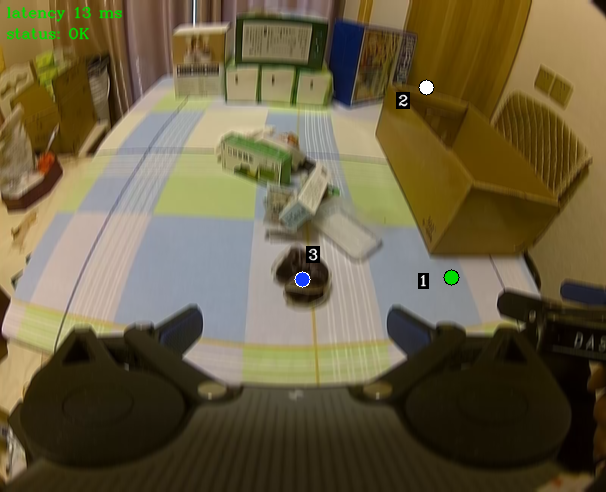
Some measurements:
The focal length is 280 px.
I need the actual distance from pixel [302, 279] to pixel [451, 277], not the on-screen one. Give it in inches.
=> roughly 8.5 inches
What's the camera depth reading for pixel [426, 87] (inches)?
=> roughly 31.5 inches
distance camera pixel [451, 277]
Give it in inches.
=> roughly 13.5 inches
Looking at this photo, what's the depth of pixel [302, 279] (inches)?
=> roughly 11.1 inches
